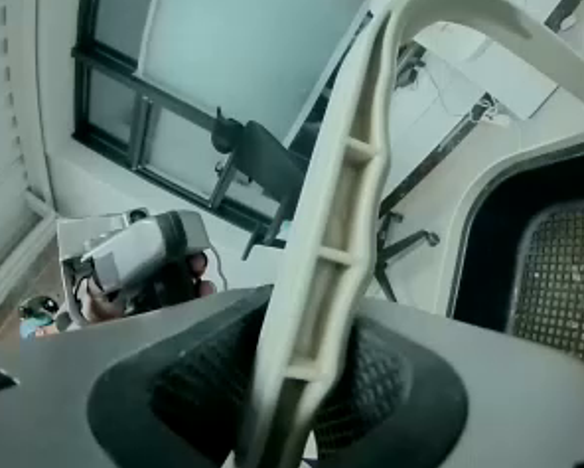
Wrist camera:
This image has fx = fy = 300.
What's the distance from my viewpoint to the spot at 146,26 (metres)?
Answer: 1.48
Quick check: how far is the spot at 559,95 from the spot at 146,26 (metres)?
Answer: 2.28
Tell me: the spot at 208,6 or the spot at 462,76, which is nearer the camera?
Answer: spot at 462,76
